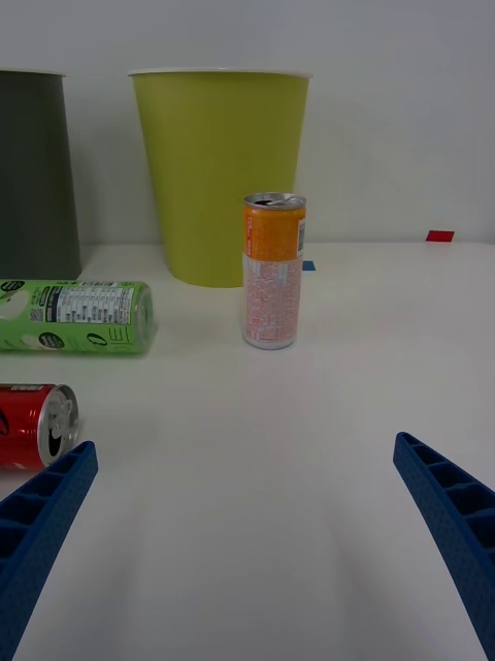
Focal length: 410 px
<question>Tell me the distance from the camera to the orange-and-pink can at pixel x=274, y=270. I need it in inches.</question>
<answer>About 13.3 in</answer>
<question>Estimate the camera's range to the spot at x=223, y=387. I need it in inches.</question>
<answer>About 13.1 in</answer>
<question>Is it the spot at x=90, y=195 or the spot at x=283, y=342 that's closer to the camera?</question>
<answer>The spot at x=283, y=342</answer>
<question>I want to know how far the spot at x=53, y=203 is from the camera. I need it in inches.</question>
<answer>About 17.9 in</answer>
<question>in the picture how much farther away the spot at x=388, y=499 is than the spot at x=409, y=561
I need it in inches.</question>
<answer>About 1.3 in</answer>
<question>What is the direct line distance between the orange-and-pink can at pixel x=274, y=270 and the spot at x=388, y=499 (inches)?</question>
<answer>About 7.5 in</answer>
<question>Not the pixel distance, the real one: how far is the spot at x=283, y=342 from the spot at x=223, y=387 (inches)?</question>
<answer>About 3.1 in</answer>
